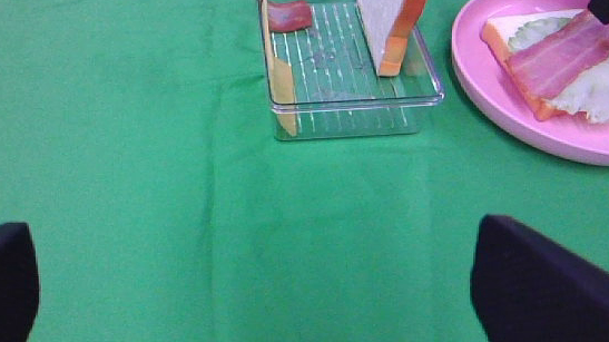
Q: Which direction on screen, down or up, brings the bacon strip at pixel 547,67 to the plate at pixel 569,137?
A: Down.
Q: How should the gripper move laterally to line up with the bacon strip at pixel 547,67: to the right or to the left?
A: Right.
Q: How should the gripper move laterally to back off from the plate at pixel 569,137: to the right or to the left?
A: Left.
